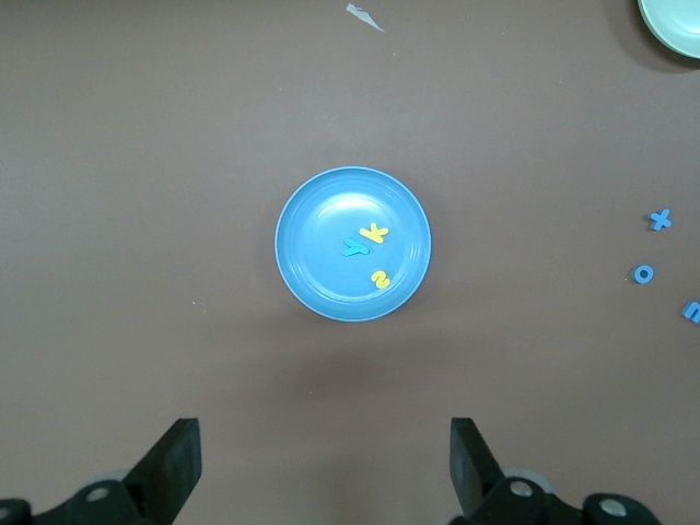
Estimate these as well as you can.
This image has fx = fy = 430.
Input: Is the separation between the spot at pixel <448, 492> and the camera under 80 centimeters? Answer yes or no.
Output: Yes
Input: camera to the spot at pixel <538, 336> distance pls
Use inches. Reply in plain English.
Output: The spot at pixel <538, 336> lies at roughly 22.8 inches from the camera.
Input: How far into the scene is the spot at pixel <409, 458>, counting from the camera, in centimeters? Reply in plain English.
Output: The spot at pixel <409, 458> is at a depth of 60.2 centimeters.
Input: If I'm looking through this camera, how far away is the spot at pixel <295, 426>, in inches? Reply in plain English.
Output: The distance between the lens and the spot at pixel <295, 426> is 23.4 inches.
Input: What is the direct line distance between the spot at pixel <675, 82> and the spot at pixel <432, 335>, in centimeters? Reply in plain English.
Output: The spot at pixel <675, 82> and the spot at pixel <432, 335> are 44.7 centimeters apart.
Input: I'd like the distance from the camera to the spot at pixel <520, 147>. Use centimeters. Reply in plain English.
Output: From where the picture was taken, the spot at pixel <520, 147> is about 54.6 centimeters away.
